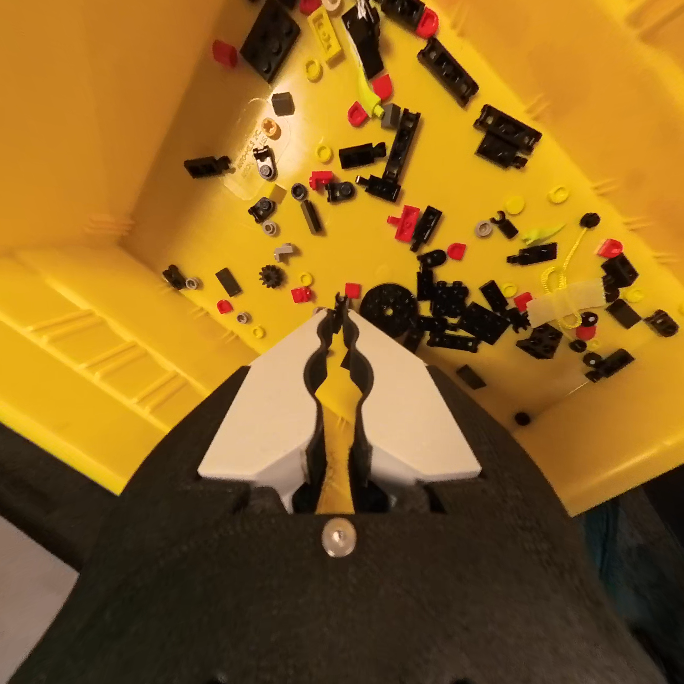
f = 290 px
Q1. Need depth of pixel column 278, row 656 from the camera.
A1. 3.8cm

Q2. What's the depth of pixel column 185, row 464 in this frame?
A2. 6.6cm

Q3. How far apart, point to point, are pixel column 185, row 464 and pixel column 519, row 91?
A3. 18.2cm

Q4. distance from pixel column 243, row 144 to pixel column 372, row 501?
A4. 19.6cm

